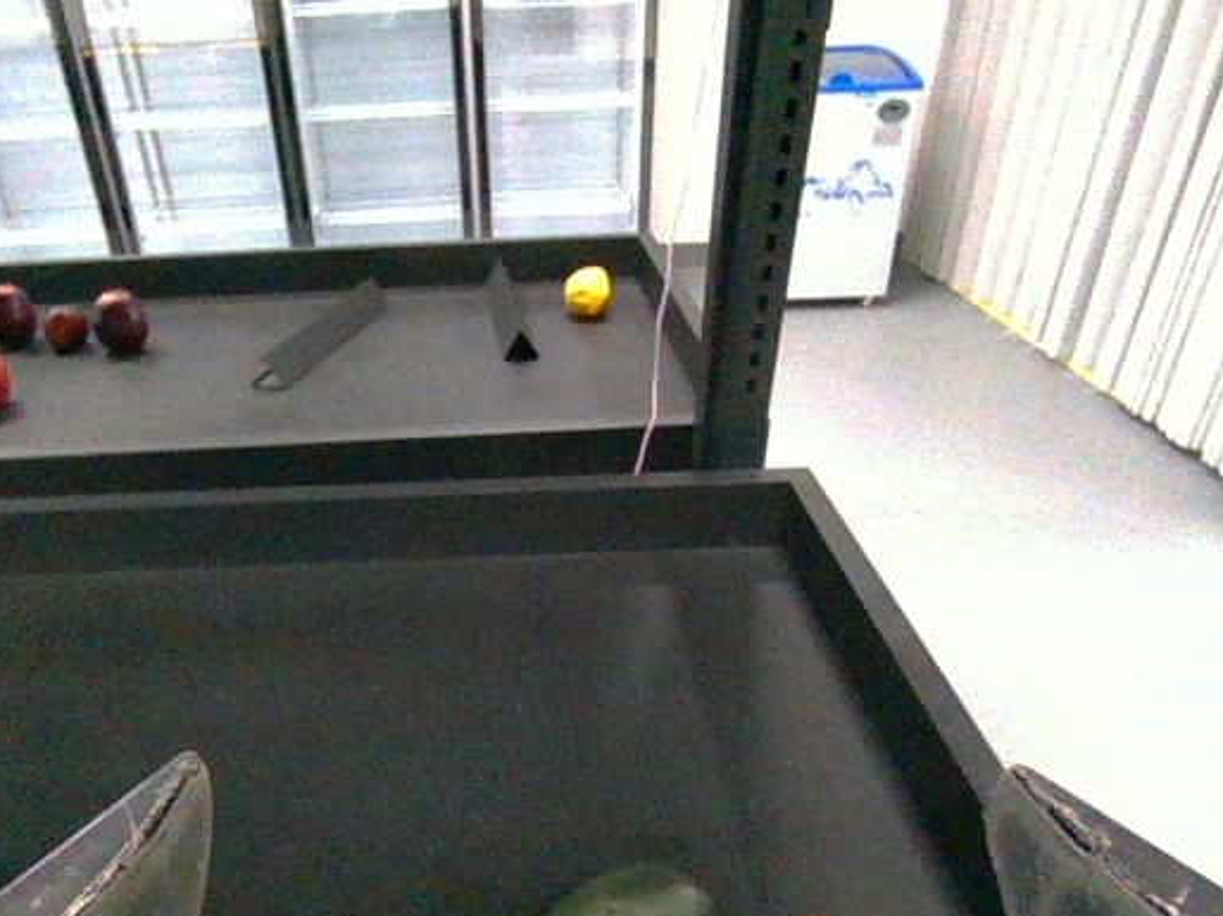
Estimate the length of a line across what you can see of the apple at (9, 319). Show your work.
Actual span ≈ 9.2 cm
Edge pixels: (9, 284), (9, 348)
Apparent span = 348 − 284 = 64 px
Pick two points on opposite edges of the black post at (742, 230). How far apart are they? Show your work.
Actual span ≈ 6.7 cm
Edge pixels: (713, 226), (793, 238)
Apparent span = √((793 − 713)² + (238 − 226)²) = 81 px
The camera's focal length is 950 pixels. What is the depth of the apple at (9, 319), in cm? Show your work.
Depth = focal length × actual span ÷ apparent span = 950 × 9.2 ÷ 64 = 136.6 cm
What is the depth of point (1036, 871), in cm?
9.1
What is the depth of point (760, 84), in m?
0.703
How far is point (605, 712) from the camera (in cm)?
71.3
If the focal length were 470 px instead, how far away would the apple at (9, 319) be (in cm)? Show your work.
Depth = focal length × actual span ÷ apparent span = 470 × 9.2 ÷ 64 = 67.6 cm
